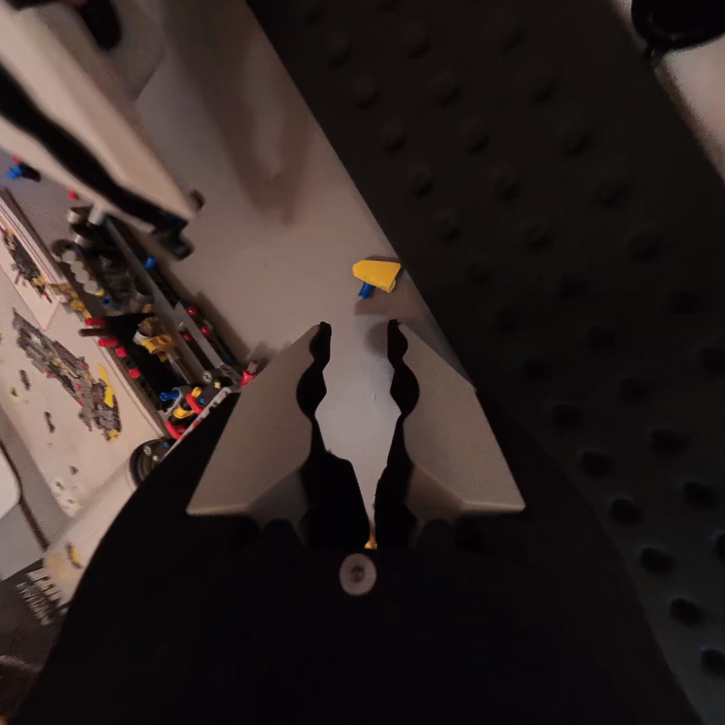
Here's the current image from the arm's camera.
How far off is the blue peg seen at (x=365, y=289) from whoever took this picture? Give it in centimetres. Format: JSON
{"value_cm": 15.5}

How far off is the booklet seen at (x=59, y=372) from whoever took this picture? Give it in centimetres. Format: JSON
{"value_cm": 27.4}

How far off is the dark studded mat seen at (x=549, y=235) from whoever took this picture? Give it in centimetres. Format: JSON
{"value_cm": 11.1}

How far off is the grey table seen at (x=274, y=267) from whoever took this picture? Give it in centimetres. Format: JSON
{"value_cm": 17.9}

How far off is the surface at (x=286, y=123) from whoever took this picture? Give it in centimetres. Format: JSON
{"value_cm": 16.1}

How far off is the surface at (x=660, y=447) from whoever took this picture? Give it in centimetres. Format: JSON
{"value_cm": 11.0}

